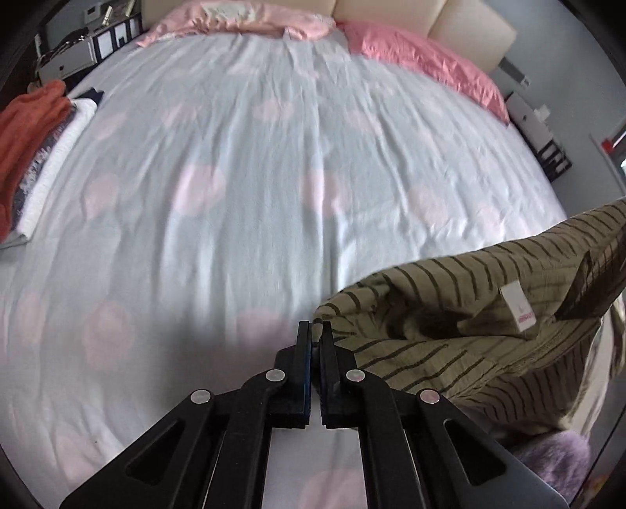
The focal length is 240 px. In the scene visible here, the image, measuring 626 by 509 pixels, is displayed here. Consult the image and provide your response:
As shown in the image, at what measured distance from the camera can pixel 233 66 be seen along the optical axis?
15.15 inches

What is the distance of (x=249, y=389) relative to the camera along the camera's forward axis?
0.226 ft

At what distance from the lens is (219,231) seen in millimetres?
235

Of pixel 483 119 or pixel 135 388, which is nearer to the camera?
pixel 135 388

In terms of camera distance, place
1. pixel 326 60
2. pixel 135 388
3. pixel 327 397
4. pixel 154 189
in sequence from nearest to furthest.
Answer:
pixel 327 397 → pixel 135 388 → pixel 154 189 → pixel 326 60

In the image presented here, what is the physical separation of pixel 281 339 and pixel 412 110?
527 millimetres

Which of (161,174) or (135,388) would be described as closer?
(135,388)

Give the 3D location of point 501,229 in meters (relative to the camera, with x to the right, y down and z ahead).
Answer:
(0.342, -0.067, 0.334)

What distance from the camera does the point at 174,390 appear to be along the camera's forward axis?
173mm

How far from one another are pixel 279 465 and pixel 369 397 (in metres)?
0.202

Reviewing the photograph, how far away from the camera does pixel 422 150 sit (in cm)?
36.2

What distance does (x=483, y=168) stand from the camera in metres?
0.399

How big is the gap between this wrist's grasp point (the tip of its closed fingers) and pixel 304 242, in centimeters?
13.7

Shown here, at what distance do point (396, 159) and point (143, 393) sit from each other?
44.8 centimetres

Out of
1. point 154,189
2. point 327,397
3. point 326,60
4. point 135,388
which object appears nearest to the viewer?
point 327,397

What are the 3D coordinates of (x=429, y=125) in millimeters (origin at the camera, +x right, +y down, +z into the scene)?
(253, -305, 409)

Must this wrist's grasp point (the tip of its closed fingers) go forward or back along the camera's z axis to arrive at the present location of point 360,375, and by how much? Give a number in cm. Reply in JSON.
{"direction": "back", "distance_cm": 5.4}

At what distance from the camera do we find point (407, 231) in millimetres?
287

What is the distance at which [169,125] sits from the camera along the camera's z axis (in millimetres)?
284

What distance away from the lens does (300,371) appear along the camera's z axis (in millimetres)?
81

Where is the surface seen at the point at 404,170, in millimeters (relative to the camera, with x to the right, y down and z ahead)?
(141, -147, 329)

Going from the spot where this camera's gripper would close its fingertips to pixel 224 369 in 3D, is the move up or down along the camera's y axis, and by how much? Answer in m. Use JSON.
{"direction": "down", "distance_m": 0.056}

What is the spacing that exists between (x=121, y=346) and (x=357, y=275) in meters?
0.257

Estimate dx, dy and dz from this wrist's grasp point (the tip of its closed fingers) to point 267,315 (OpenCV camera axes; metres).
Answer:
(-0.041, 0.010, 0.084)

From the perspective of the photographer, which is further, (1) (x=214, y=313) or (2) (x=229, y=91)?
(2) (x=229, y=91)

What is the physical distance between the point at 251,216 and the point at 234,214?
1.8 cm

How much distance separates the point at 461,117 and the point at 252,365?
0.747 meters
